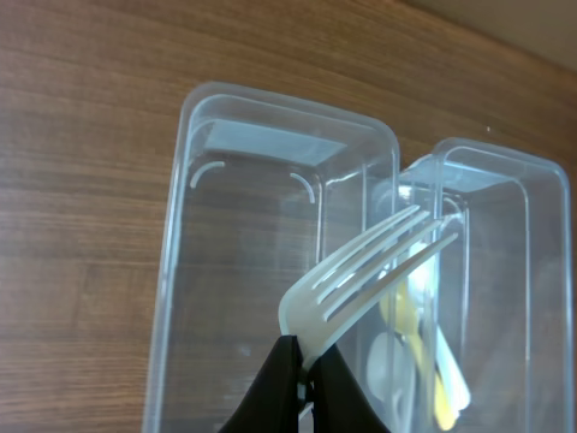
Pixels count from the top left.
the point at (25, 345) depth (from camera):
253 mm.
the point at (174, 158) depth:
293 mm.
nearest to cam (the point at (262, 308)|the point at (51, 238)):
The point at (51, 238).
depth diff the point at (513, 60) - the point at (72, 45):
149 mm.
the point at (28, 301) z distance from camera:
256 mm.
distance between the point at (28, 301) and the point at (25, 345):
28 mm.
